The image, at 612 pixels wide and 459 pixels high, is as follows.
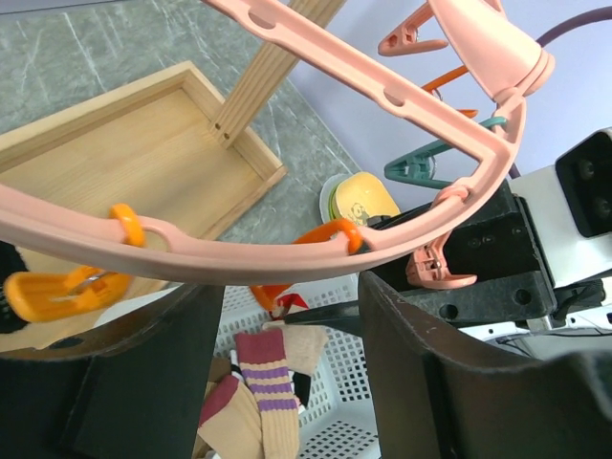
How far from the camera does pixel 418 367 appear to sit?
70 mm

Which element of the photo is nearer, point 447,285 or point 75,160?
point 447,285

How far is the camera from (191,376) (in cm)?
11.1

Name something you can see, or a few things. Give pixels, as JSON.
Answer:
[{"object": "hanger", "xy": [238, 259]}]

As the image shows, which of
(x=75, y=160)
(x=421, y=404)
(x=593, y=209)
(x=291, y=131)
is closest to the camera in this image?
(x=421, y=404)

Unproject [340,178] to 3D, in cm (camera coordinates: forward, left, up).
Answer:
(71.9, -6.9, 10.3)

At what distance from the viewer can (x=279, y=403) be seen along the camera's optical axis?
0.458 m

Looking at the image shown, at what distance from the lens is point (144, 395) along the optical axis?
8.0 centimetres

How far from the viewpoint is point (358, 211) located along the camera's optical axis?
0.699 m

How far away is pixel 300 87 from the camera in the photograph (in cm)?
83.5

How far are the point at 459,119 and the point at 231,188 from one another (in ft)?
1.575

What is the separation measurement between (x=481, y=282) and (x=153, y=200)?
455mm

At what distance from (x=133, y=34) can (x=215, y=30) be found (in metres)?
0.172

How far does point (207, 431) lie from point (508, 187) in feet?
1.212

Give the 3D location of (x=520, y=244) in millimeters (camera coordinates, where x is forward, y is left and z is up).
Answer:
(184, -107, -6)

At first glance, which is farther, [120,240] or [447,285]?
[447,285]

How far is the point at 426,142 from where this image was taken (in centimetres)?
75.8

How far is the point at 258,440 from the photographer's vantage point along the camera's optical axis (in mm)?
416
